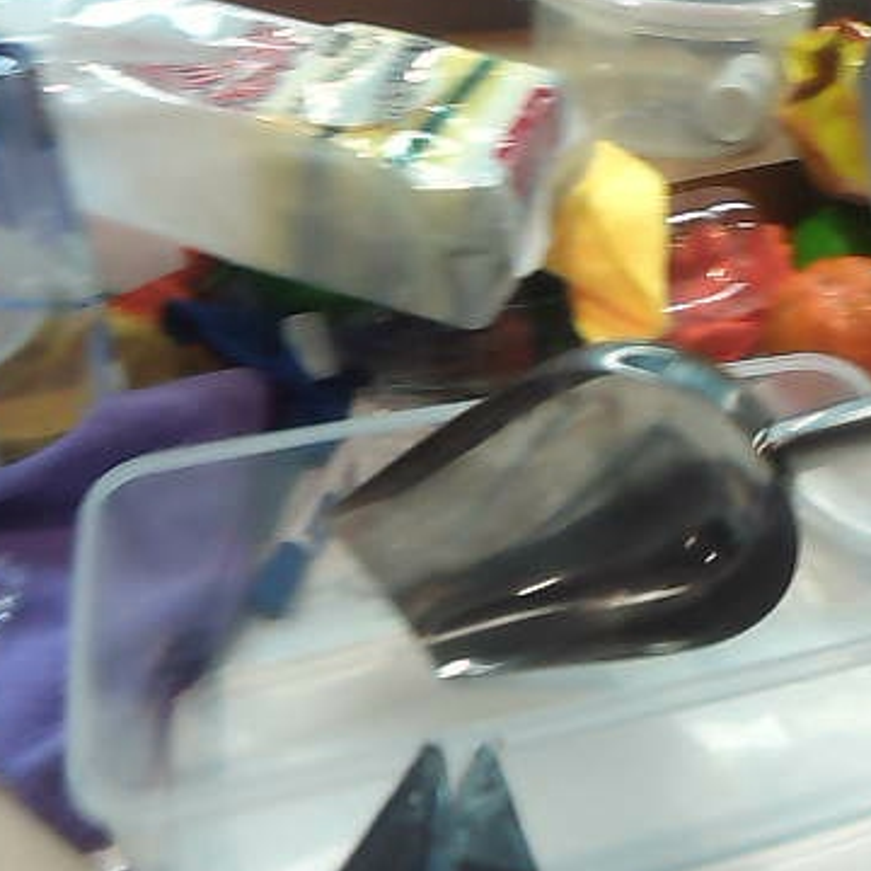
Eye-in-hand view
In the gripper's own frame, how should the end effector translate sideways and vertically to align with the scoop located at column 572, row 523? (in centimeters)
Right 0.9 cm, down 15.1 cm.
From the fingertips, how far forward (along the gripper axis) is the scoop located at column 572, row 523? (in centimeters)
Approximately 23.2 cm.
